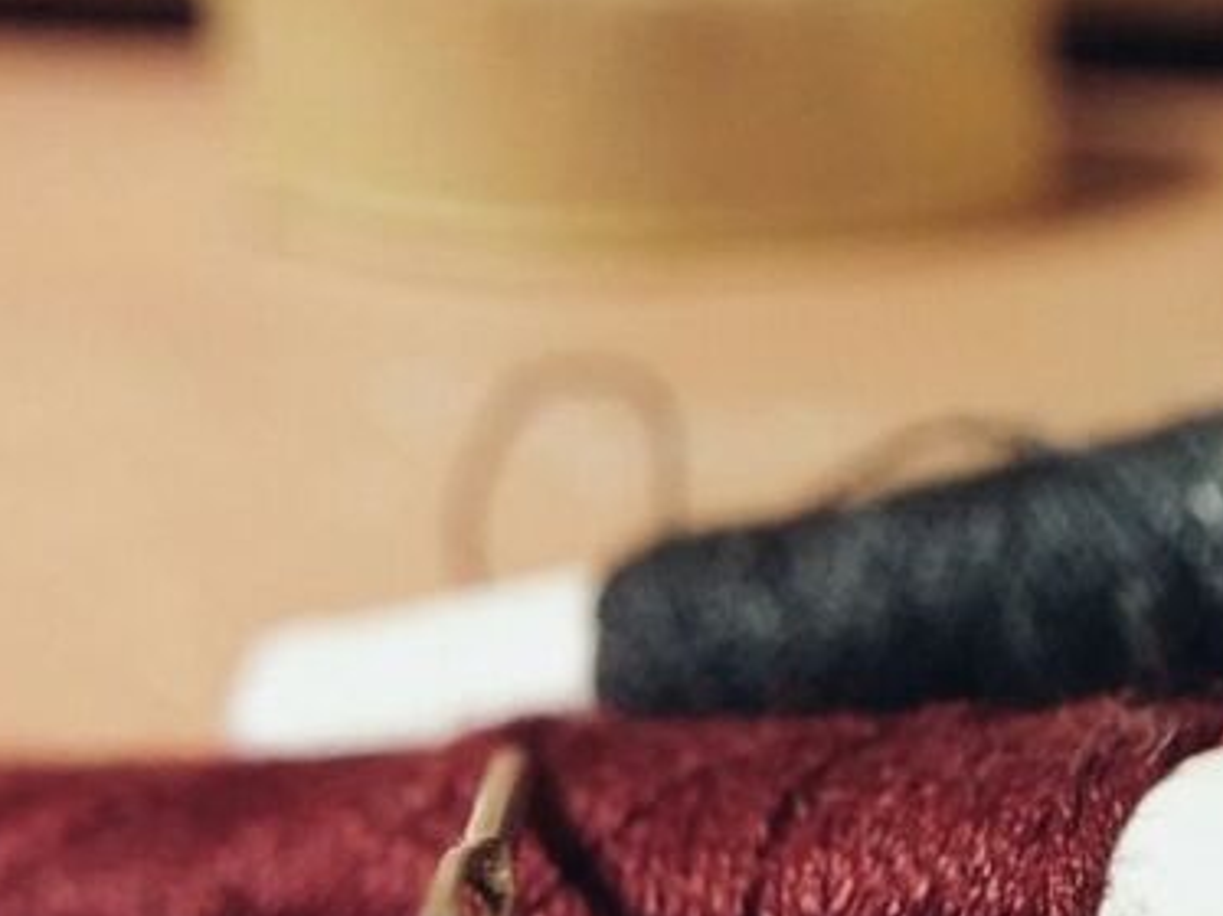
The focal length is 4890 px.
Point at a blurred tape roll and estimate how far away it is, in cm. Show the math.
Location: (632, 31)
Edge pixels: (210, 21), (1048, 44)
Apparent size = sqrt((1048 - 210)**2 + (44 - 21)**2) = 838 px
Physical size ~ 3.5 cm
Distance from the camera = focal length * physical size / apparent size = 4890 * 3.5 / 838 = 20.4 cm
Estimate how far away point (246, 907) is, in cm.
11.0
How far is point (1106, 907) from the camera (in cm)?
9.8
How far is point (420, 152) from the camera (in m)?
0.21
